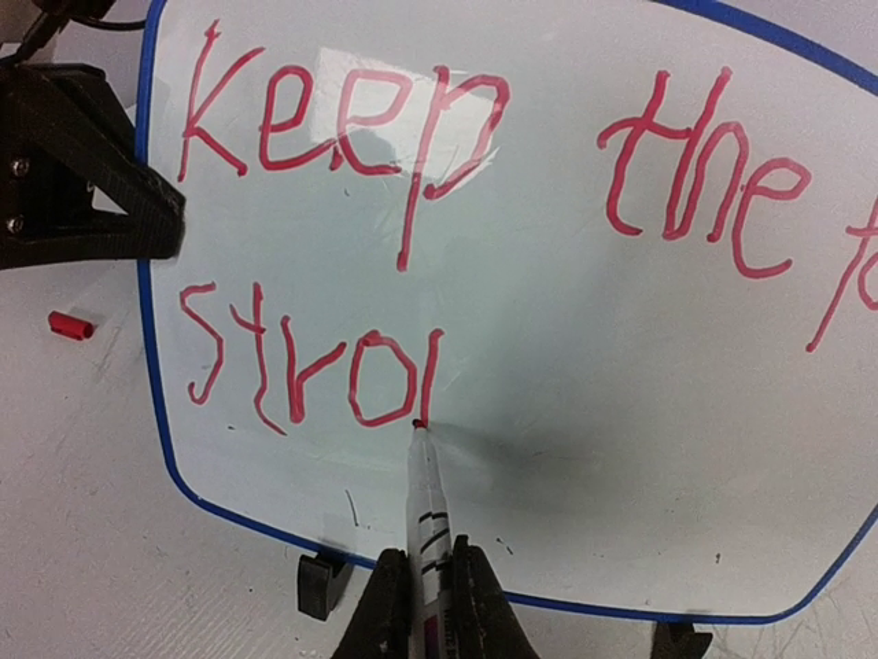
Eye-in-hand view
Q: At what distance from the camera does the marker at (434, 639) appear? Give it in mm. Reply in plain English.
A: Seen from the camera, the marker at (434, 639) lies at a depth of 70 millimetres.
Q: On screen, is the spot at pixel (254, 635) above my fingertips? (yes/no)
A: No.
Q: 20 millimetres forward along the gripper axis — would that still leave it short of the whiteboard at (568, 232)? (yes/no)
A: yes
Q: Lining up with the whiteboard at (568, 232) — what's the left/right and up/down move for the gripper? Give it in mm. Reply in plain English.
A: Lining the jaws up with the whiteboard at (568, 232) requires a translation of 32 millimetres to the right and 60 millimetres up.
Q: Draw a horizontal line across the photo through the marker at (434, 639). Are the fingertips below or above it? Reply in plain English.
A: In the photo, the fingertips are above the marker at (434, 639).
